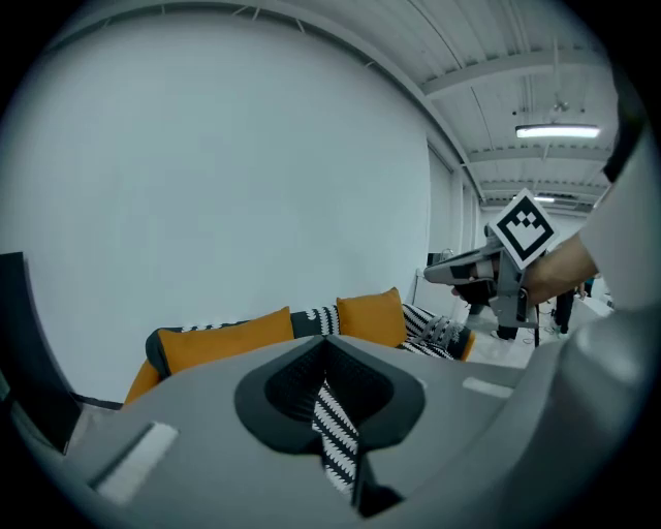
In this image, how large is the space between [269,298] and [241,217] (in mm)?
391

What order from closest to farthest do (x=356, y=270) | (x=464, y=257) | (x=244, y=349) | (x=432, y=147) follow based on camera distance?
1. (x=464, y=257)
2. (x=244, y=349)
3. (x=356, y=270)
4. (x=432, y=147)

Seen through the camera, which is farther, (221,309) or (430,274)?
(221,309)

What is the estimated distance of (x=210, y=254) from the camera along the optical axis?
55.4 cm

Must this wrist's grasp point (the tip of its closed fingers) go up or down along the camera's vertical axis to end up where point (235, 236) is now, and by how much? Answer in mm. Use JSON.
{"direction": "up", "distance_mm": 173}

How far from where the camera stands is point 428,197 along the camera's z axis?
1346 millimetres

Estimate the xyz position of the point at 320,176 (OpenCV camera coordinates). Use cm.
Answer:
(-4.8, -47.0, 76.6)

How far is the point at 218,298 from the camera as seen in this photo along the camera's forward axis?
23.28 inches

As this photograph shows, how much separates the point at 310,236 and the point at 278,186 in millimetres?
287

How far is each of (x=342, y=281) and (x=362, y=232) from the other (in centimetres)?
32.8

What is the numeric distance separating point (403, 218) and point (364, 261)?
1.780 ft

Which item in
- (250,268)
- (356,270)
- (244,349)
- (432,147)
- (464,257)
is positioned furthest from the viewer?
(432,147)

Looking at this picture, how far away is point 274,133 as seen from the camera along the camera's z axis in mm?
605

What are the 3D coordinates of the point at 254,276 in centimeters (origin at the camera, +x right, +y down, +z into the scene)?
(-34.1, 5.6, 66.7)

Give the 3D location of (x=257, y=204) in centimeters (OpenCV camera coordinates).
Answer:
(-31.9, -26.7, 63.0)

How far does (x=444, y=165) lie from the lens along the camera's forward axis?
2.046 metres

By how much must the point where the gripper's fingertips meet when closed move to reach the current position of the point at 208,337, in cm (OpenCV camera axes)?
(-45.2, 21.5, 34.4)

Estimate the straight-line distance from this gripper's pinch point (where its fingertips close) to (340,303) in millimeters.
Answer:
717

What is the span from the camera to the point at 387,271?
1.135 meters

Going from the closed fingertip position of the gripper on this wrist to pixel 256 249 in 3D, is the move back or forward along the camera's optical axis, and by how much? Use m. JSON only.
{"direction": "forward", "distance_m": 0.547}

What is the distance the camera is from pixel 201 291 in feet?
1.802

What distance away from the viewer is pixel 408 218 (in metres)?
1.202

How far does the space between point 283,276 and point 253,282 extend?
144 millimetres

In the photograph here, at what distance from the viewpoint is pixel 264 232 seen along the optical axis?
667 millimetres

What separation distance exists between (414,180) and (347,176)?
78.1 cm

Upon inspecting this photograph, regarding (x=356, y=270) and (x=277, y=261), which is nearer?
(x=277, y=261)

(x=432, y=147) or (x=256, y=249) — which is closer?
(x=256, y=249)
